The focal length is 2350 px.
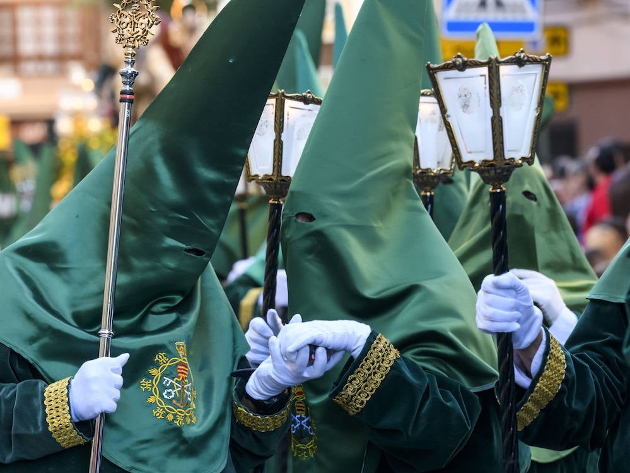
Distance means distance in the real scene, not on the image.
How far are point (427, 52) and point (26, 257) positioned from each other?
115 inches

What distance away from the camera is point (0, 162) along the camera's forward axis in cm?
2737

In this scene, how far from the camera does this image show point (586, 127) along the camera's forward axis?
46340 mm

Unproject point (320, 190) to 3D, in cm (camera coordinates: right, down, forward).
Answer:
(1, -12, 616)

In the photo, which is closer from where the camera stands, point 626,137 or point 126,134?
point 126,134

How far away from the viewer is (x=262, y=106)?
630 cm

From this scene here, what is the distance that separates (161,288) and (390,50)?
2.95 ft

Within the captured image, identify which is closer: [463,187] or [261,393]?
[261,393]

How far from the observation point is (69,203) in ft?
20.3

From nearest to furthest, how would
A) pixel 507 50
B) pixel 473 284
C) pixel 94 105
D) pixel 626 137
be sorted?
pixel 473 284
pixel 507 50
pixel 94 105
pixel 626 137

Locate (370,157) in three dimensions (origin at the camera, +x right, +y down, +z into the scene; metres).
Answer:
(0.15, -0.21, 6.18)

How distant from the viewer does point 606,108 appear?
150 feet

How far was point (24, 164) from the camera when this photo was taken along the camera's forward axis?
93.5 ft

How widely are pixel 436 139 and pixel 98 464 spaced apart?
2233 mm

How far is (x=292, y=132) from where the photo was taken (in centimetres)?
744

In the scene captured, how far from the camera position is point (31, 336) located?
5903 mm

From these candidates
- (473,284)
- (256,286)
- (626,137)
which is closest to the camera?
(473,284)

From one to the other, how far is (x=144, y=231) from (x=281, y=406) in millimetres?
604

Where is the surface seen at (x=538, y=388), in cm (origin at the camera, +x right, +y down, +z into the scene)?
(56, 38, 593)

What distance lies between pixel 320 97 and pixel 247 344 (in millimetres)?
1666

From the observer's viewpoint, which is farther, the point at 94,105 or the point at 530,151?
the point at 94,105

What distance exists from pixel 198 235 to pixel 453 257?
678mm

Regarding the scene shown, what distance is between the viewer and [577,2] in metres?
46.3
